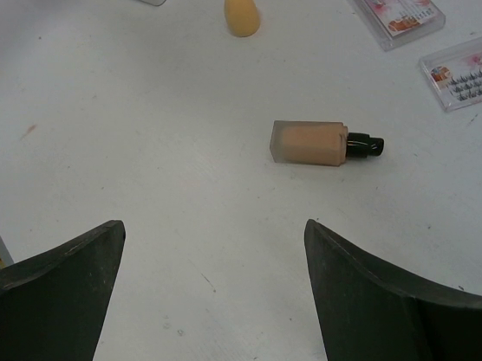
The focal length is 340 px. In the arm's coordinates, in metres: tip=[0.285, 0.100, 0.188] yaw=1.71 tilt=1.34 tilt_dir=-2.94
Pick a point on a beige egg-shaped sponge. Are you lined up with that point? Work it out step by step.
Beige egg-shaped sponge: pixel (240, 9)
Going straight down, the gripper lands at: (271, 292)
Error right in the picture ≈ -0.015 m
Error up in the picture ≈ 0.319 m
Picture right, in the arm's axes = (cos(yaw), sin(yaw)) = (cos(1.71), sin(1.71)) = (-0.139, 0.990)
Picture up, in the arm's axes = (-sin(yaw), cos(yaw)) = (-0.990, -0.139)
Move = error right × picture right + error up × picture up = -0.015 × (-0.139, 0.990) + 0.319 × (-0.990, -0.139) = (-0.314, -0.059) m
Goal = tip + move = (0.285, 0.100) + (-0.314, -0.059) = (-0.029, 0.041) m
Distance to move = √((-0.314)² + (-0.059)²) = 0.319 m
Lined up (within 0.02 m)? 0.319 ≥ 0.02, so no
